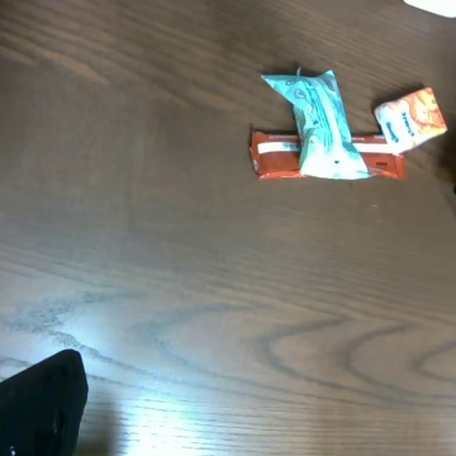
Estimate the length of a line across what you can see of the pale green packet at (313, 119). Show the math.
Physical size ~ 10.4 cm
Endpoints: (298, 75), (334, 178)
Size in pixels = sqrt((334 - 298)**2 + (178 - 75)**2) = 109 px
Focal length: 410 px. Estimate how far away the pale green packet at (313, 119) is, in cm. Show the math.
Depth = focal length * physical size / size in pixels = 410 * 10.4 / 109 = 39.1 cm
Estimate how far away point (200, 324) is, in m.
0.401
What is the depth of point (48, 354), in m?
0.359
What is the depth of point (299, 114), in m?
0.381
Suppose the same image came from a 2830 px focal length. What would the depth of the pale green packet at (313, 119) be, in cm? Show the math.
Depth = focal length * physical size / size in pixels = 2830 * 10.4 / 109 = 270.0 cm
